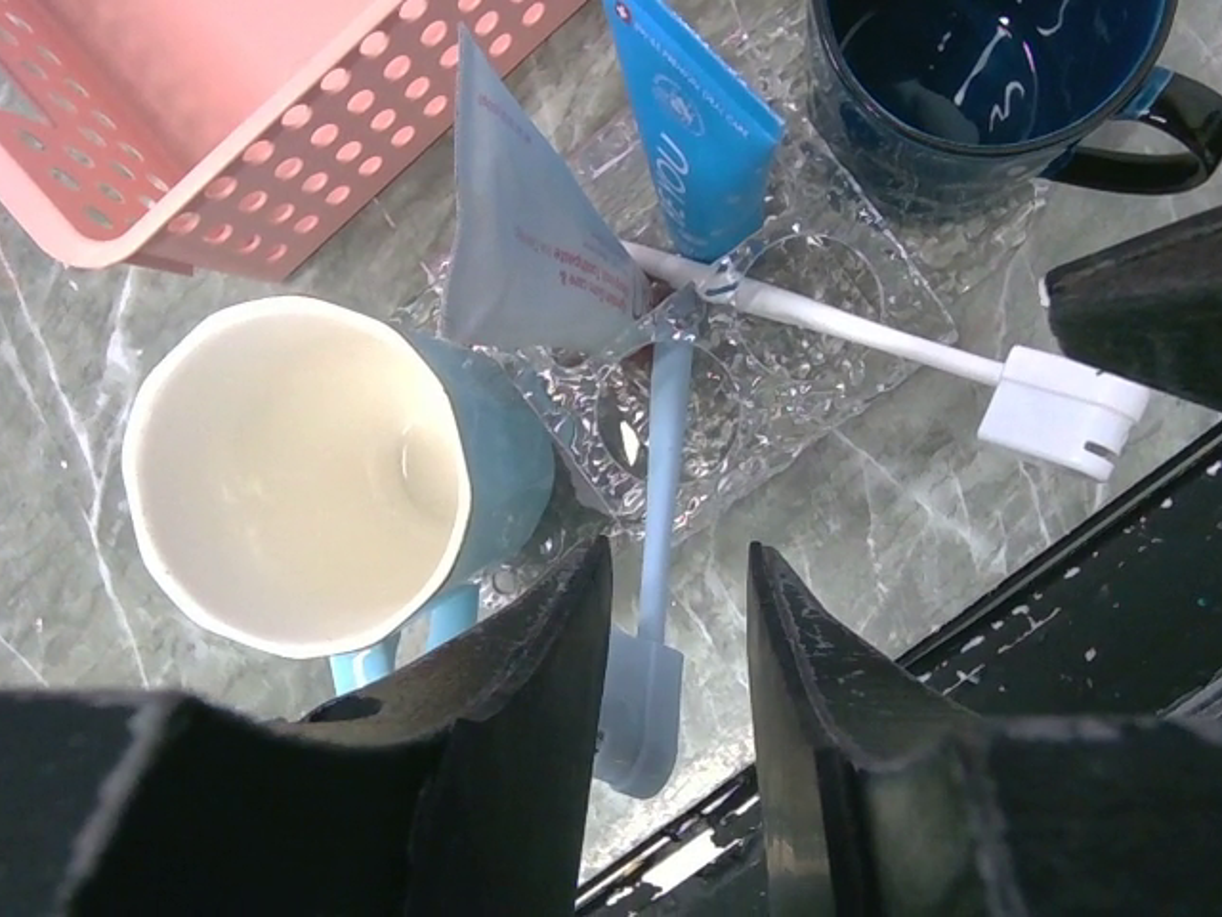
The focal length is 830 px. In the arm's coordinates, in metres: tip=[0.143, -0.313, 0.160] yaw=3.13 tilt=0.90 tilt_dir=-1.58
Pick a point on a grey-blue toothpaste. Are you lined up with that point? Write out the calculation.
Grey-blue toothpaste: pixel (527, 237)
Going straight down, the gripper lands at: (701, 517)
Error right in the image ≈ -0.031 m
Error up in the image ≈ 0.062 m
Image right, in the arm's axes = (cos(yaw), sin(yaw)) = (cos(3.13), sin(3.13)) = (-1.000, 0.012)
Image up, in the arm's axes = (-sin(yaw), cos(yaw)) = (-0.012, -1.000)
Move = error right · image right + error up · image up = -0.031 · (-1.000, 0.012) + 0.062 · (-0.012, -1.000) = (0.030, -0.062) m
Goal = tip + move = (0.143, -0.313) + (0.030, -0.062) = (0.173, -0.375) m
Distance to move = √(0.030² + (-0.062)²) = 0.069 m
Lined up (within 0.02 m)? 0.069 ≥ 0.02, so no
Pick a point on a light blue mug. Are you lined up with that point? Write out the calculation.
Light blue mug: pixel (298, 478)
Going straight down, the gripper lands at: (701, 517)
Error right in the image ≈ -0.108 m
Error up in the image ≈ 0.014 m
Image right, in the arm's axes = (cos(yaw), sin(yaw)) = (cos(3.13), sin(3.13)) = (-1.000, 0.012)
Image up, in the arm's axes = (-sin(yaw), cos(yaw)) = (-0.012, -1.000)
Move = error right · image right + error up · image up = -0.108 · (-1.000, 0.012) + 0.014 · (-0.012, -1.000) = (0.108, -0.015) m
Goal = tip + move = (0.143, -0.313) + (0.108, -0.015) = (0.251, -0.328) m
Distance to move = √(0.108² + (-0.015)²) = 0.109 m
Lined up (within 0.02 m)? 0.109 ≥ 0.02, so no
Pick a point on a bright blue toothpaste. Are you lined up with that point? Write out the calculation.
Bright blue toothpaste: pixel (699, 123)
Going straight down, the gripper lands at: (701, 517)
Error right in the image ≈ 0.002 m
Error up in the image ≈ 0.083 m
Image right, in the arm's axes = (cos(yaw), sin(yaw)) = (cos(3.13), sin(3.13)) = (-1.000, 0.012)
Image up, in the arm's axes = (-sin(yaw), cos(yaw)) = (-0.012, -1.000)
Move = error right · image right + error up · image up = 0.002 · (-1.000, 0.012) + 0.083 · (-0.012, -1.000) = (-0.003, -0.083) m
Goal = tip + move = (0.143, -0.313) + (-0.003, -0.083) = (0.140, -0.396) m
Distance to move = √((-0.003)² + (-0.083)²) = 0.083 m
Lined up (within 0.02 m)? 0.083 ≥ 0.02, so no
